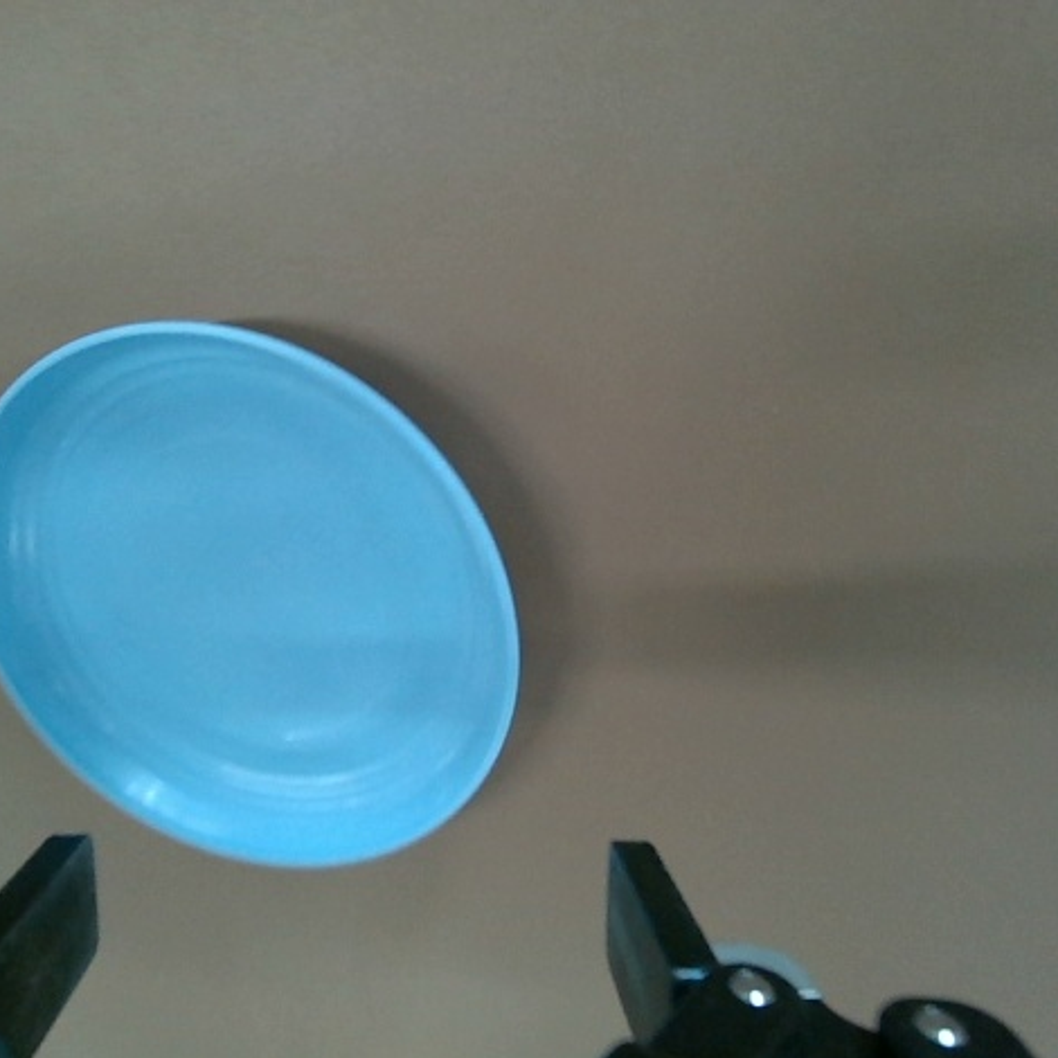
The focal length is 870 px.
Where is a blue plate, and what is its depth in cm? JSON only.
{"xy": [239, 597], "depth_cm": 30.4}
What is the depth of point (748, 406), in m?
0.240
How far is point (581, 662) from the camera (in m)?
0.286
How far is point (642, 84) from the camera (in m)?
0.216
